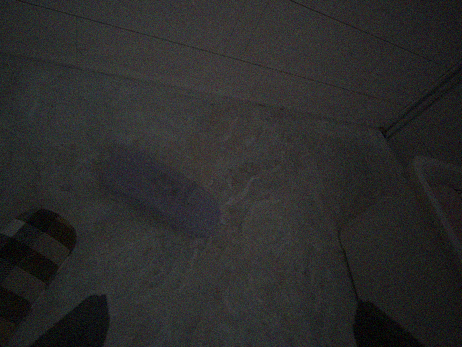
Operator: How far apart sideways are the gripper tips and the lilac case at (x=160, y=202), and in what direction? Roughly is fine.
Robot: Left 0.09 meters
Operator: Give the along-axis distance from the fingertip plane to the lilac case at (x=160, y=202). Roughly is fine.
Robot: 0.20 meters
